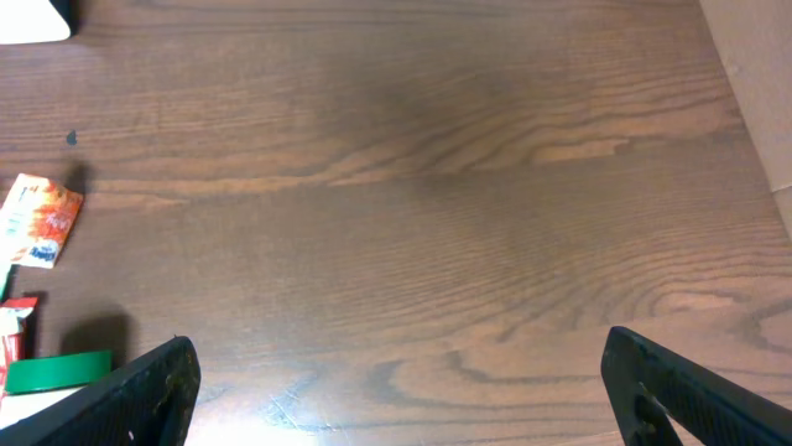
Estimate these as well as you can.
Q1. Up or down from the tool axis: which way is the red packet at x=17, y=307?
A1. down

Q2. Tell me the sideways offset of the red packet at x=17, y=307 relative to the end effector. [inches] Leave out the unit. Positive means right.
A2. -13.1

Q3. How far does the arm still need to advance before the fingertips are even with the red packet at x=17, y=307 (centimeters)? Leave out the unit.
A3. 21.4

